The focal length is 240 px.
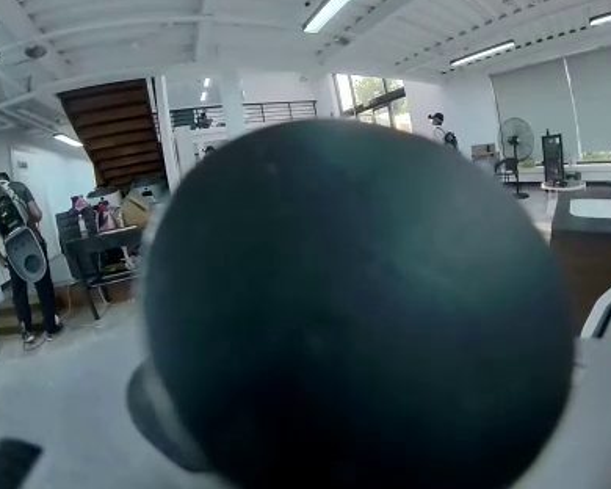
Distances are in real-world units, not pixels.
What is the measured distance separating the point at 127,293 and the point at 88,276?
507 mm

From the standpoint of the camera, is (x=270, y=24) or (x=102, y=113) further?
(x=102, y=113)

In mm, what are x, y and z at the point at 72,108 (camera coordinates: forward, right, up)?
(2014, -3227, 1681)

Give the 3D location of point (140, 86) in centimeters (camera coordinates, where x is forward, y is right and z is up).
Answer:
(234.4, -232.0, 209.3)

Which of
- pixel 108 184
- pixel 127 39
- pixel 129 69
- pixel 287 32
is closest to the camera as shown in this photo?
pixel 127 39

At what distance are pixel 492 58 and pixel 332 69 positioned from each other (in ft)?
12.57

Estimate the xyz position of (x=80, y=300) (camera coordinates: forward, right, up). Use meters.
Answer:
(2.145, -2.571, -0.805)

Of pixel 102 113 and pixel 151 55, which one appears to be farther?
pixel 102 113

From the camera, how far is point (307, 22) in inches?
64.71

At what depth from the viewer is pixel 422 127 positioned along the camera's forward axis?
18.962ft

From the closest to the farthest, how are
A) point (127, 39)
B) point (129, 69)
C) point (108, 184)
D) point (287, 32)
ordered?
point (127, 39)
point (129, 69)
point (287, 32)
point (108, 184)

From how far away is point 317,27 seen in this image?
5.637 ft

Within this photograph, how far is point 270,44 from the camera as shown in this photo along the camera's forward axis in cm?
240.1

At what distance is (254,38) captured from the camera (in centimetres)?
216.7

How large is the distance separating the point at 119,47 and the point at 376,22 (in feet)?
9.89

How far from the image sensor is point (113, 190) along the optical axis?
9.251 ft

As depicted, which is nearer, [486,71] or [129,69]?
[129,69]

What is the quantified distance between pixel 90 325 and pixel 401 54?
585.8 cm

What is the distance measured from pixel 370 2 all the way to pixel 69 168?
627.5cm

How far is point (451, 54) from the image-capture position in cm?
317.3

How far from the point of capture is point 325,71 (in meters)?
3.16

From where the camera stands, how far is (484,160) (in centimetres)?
441.2

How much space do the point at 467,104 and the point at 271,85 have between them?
20.123 ft
